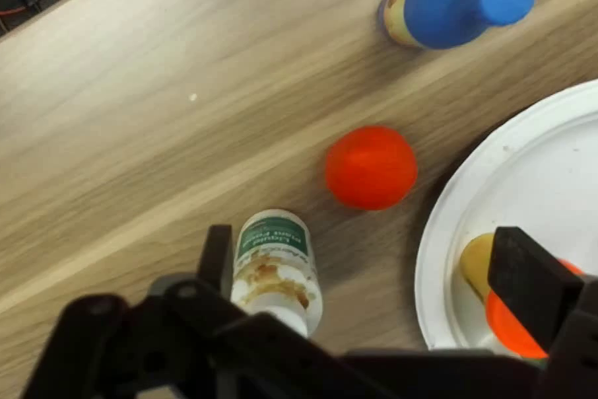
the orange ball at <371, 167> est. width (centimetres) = 4
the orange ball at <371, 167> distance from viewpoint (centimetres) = 22
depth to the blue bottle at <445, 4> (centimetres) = 17
